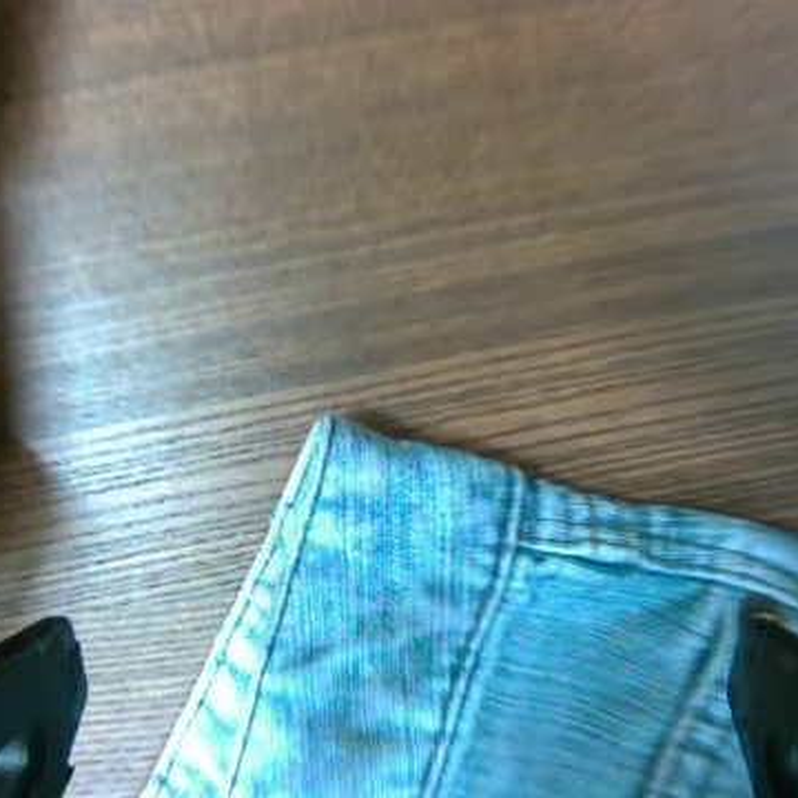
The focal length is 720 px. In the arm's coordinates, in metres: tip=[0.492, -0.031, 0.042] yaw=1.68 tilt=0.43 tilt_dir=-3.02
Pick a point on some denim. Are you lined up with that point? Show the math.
Denim: pixel (479, 641)
Where the gripper would land: (411, 558)
Error right in the picture ≈ 0.014 m
Error up in the picture ≈ -0.018 m
Picture right, in the arm's axes = (cos(yaw), sin(yaw)) = (cos(1.68), sin(1.68)) = (-0.109, 0.994)
Picture up, in the arm's axes = (-sin(yaw), cos(yaw)) = (-0.994, -0.109)
Move = error right × picture right + error up × picture up = 0.014 × (-0.109, 0.994) + (-0.018) × (-0.994, -0.109) = (0.016, 0.016) m
Goal = tip + move = (0.492, -0.031) + (0.016, 0.016) = (0.508, -0.015) m
Distance to move = √(0.016² + 0.016²) = 0.023 m
Lined up (within 0.02 m)? 0.023 ≥ 0.02, so no
